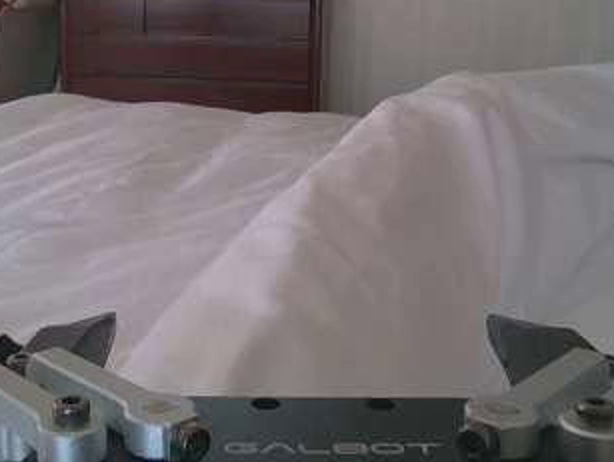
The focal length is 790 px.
Checking the spot at (149, 251) against the spot at (229, 211), the farther from the camera turns out to be the spot at (229, 211).
Checking the spot at (557, 193) against the spot at (449, 187), the farther from the camera turns out to be the spot at (557, 193).
Checking the spot at (503, 13) against the spot at (201, 365), the farther from the camera turns out to be the spot at (503, 13).
The photo places the spot at (423, 11) at a depth of 3.577 metres.
